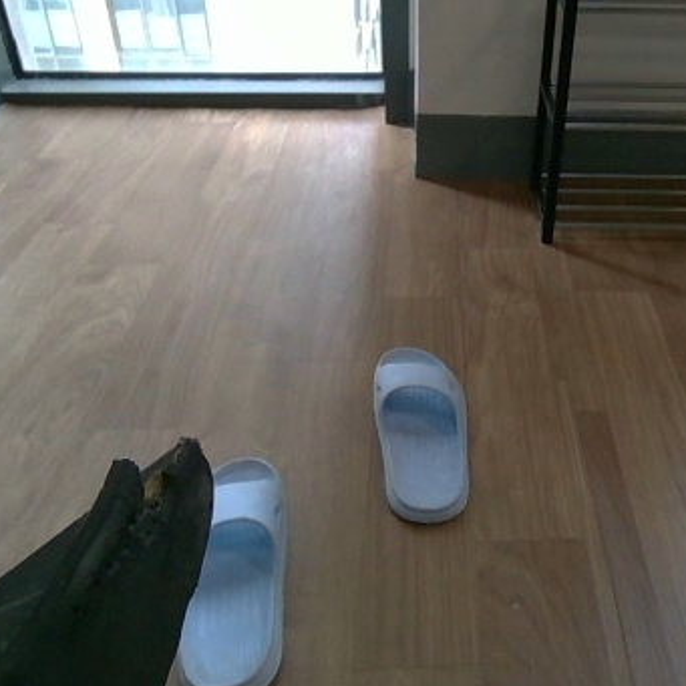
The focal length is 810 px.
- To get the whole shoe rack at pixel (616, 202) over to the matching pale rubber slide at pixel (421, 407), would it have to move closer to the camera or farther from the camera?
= closer
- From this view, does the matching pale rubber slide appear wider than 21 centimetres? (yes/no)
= No
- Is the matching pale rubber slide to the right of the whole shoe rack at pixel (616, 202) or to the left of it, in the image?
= left
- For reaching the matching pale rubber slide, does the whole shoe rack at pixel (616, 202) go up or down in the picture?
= down
